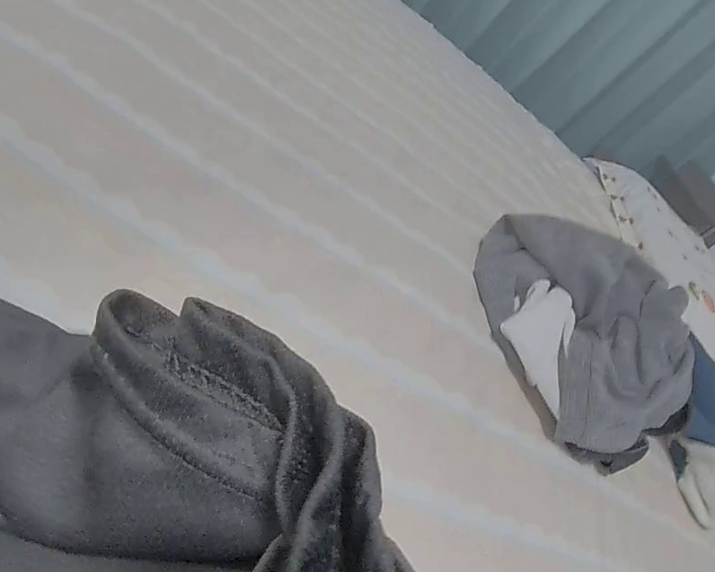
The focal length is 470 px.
Compare pixel (649, 512) with pixel (99, 232): which one is closer to the camera? pixel (99, 232)
How far is pixel (566, 457) from where the picture was taken (millimeters)? 372
What's the camera depth reading for pixel (704, 153) (millimeters)? 1400
Do you think pixel (457, 418) or pixel (532, 103) is closer to the camera? pixel (457, 418)
